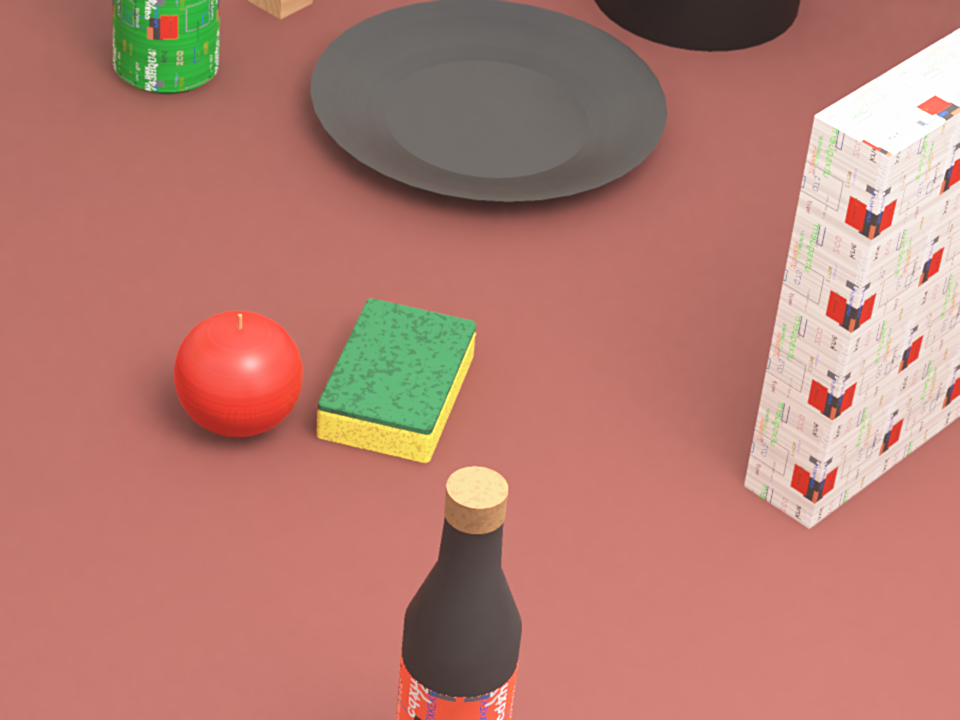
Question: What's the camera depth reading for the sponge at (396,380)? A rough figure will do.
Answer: The depth is 1.7 m.

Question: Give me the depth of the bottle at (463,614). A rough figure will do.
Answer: Estimated at 1.3 m.

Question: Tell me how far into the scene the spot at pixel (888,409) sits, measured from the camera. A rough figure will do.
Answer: 1.6 m from the camera.

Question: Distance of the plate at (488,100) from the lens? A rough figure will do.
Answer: 2.0 m from the camera.

